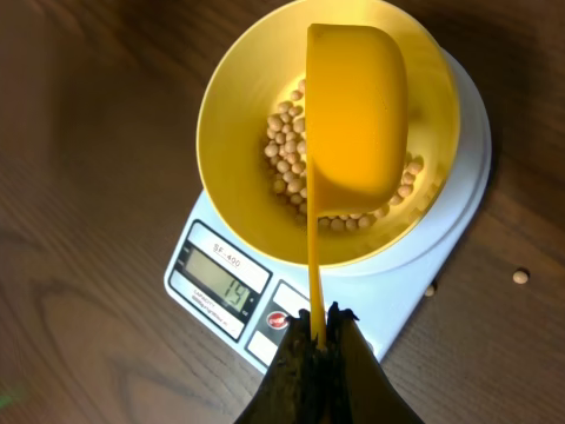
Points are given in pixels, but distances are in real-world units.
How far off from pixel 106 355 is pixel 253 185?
21.2 cm

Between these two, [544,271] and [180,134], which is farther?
[180,134]

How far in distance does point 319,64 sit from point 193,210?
0.174m

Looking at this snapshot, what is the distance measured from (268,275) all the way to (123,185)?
0.515ft

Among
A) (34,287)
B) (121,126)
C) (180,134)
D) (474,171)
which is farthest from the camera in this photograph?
(34,287)

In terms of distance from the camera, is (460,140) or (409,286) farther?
(409,286)

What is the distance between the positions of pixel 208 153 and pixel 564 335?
20.6cm

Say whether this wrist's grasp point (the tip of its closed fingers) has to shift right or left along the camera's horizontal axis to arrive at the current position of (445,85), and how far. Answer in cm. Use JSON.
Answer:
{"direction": "right", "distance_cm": 5.7}

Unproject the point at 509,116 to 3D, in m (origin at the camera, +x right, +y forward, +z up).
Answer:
(0.128, 0.205, 0.054)

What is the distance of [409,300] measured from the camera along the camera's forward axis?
0.201 metres

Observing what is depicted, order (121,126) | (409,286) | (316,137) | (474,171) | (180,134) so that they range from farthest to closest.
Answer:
(121,126) > (180,134) > (409,286) > (474,171) > (316,137)

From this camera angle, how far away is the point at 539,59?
0.656 feet

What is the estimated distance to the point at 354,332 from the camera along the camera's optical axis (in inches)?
3.20

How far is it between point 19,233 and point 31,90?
0.440 ft

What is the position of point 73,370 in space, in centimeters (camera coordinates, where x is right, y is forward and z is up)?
(-17.3, 33.0, -13.2)

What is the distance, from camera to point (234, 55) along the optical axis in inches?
7.24

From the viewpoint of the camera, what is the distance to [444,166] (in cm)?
14.2

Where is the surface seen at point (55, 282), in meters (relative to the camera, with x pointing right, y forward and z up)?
(-0.195, 0.344, -0.061)

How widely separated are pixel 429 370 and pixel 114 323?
0.240 meters

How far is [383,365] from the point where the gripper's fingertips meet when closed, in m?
0.154

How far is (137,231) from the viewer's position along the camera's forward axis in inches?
12.21

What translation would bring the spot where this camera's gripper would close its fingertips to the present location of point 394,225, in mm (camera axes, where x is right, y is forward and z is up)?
(42, 68, 28)

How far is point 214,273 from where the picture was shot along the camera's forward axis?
0.840ft

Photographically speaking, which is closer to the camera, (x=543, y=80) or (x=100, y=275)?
(x=543, y=80)

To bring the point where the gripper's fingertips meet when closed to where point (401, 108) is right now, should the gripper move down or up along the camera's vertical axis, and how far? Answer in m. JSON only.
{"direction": "up", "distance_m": 0.065}

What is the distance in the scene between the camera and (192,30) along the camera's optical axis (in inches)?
11.75

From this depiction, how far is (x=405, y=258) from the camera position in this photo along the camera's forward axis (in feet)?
0.632
